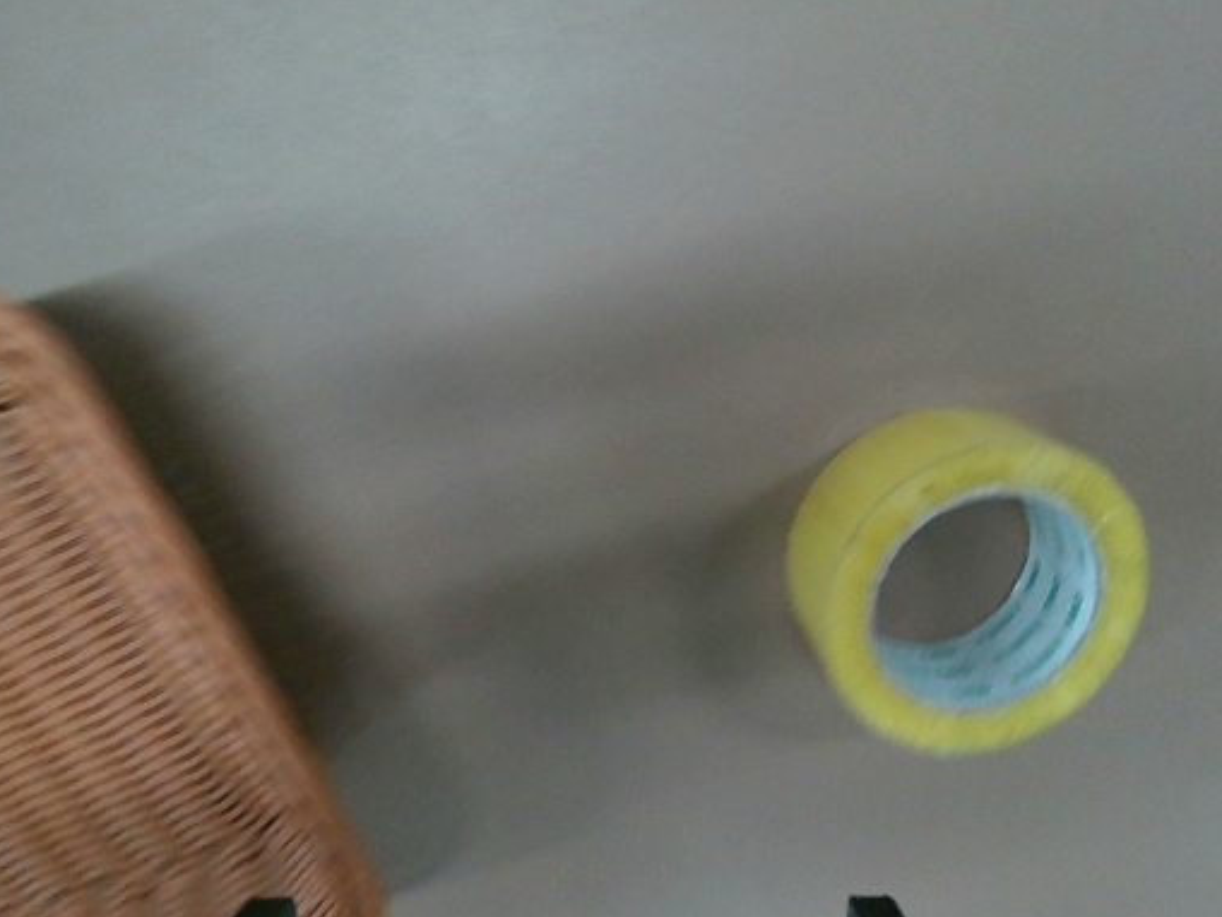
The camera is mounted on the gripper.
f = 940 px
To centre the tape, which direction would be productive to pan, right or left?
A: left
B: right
B
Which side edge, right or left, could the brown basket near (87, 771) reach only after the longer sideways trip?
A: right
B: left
A
